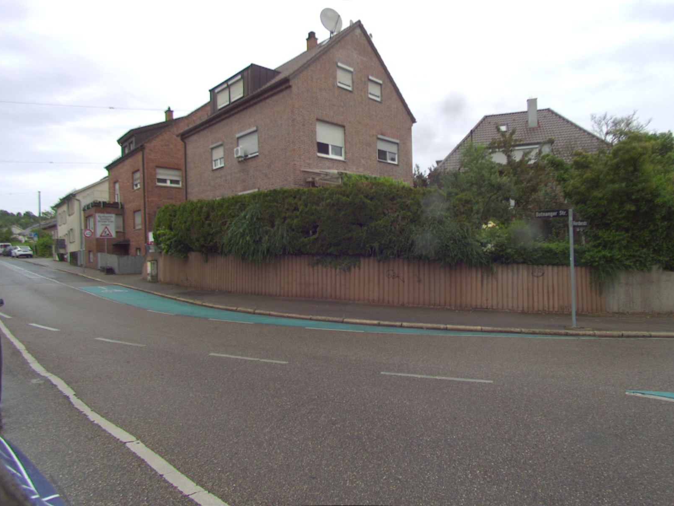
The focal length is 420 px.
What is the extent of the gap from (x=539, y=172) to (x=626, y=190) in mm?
14253

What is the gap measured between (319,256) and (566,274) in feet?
28.0

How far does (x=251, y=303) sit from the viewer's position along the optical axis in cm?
1468

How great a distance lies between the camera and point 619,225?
13.7m

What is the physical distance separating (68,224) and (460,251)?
4325 cm

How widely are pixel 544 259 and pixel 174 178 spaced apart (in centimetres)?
2608

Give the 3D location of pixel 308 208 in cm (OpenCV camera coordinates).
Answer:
(-99, -154, 1501)

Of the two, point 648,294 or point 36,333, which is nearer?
point 36,333

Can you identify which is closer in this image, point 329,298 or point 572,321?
point 572,321

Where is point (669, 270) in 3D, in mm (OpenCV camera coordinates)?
(11803, 602, 14555)

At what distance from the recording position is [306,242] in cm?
1513

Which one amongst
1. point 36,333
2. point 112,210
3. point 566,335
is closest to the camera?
point 36,333

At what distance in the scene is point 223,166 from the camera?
2257 cm

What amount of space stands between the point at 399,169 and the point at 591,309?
1220cm

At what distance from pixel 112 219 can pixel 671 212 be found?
3100cm

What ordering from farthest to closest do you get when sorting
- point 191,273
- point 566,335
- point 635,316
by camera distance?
1. point 191,273
2. point 635,316
3. point 566,335

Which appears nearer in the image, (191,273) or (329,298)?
(329,298)

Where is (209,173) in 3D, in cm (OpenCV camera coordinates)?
(-706, -430, 2346)

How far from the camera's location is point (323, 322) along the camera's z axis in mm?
11373

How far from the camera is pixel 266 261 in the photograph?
1615cm

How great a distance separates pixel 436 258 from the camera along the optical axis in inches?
556

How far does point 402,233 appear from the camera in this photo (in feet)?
47.8

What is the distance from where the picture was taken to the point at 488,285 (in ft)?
46.0
